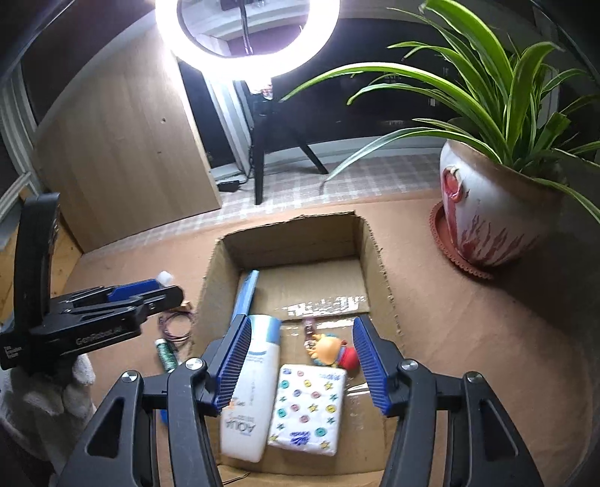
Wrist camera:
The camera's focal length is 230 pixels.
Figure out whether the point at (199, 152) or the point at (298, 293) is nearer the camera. The point at (298, 293).
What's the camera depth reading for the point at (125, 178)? 36.7 cm.
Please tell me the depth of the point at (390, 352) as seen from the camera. 8.4 cm.
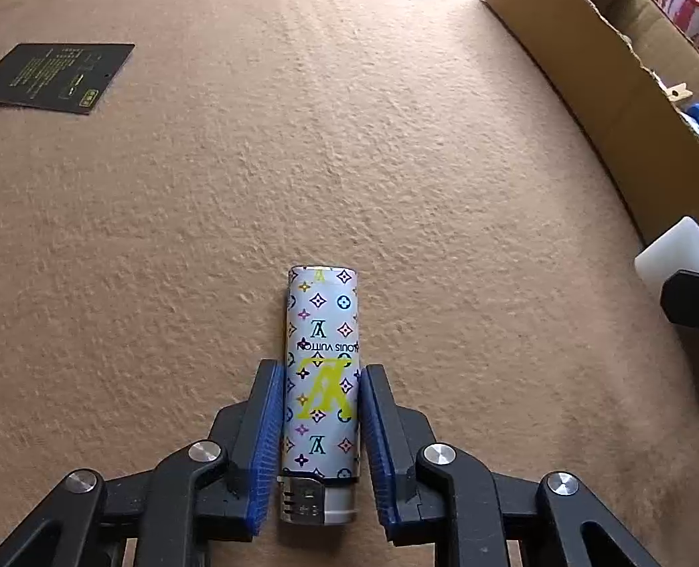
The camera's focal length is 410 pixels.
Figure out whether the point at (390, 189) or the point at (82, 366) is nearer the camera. The point at (82, 366).
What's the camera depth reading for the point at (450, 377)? 13.9 cm.
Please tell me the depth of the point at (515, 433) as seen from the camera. 13.6 cm.
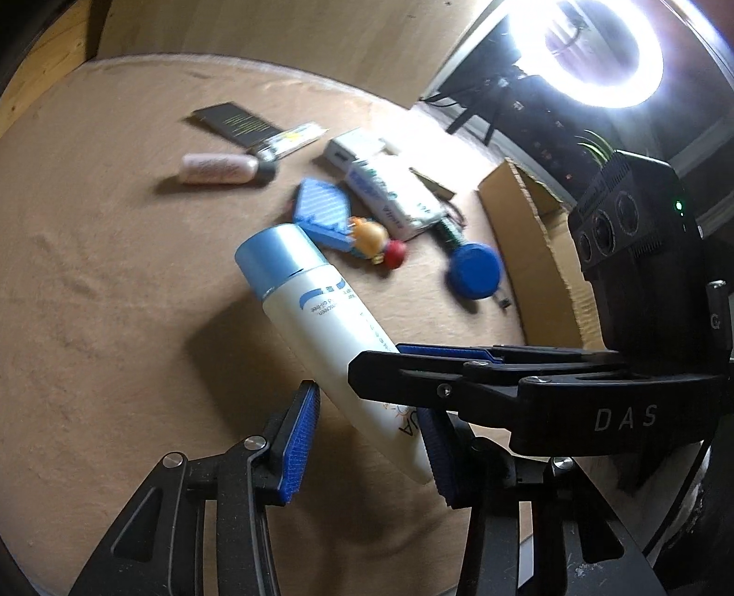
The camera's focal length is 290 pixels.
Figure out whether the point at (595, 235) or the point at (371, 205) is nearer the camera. The point at (595, 235).
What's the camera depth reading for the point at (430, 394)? 8.7 cm.
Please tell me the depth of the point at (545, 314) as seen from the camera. 24.1 cm.
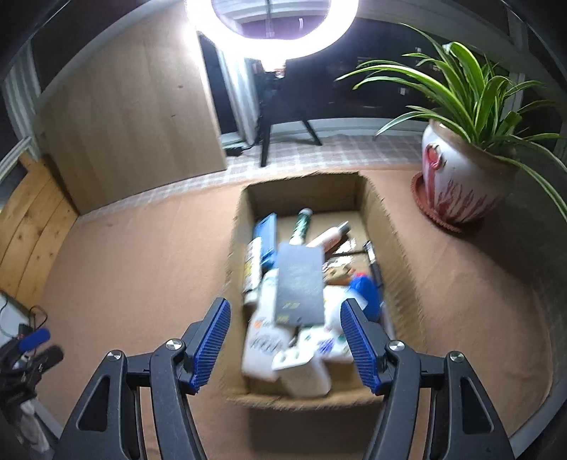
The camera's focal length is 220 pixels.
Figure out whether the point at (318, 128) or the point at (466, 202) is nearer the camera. The point at (466, 202).
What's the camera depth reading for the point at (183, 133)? 37.4 cm.
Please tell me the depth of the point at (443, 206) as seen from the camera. 25.4 cm.
